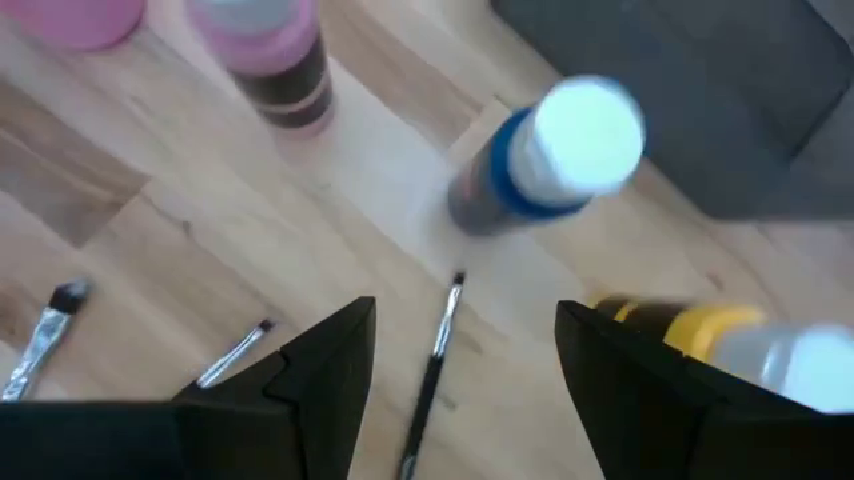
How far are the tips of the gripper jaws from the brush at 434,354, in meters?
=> The fingertips are 0.088m from the brush at 434,354.
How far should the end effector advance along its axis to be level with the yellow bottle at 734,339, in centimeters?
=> Estimated 1.0cm.
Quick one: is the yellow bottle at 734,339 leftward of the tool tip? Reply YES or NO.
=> NO.
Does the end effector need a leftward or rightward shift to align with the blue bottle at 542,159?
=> From what I can see, right.
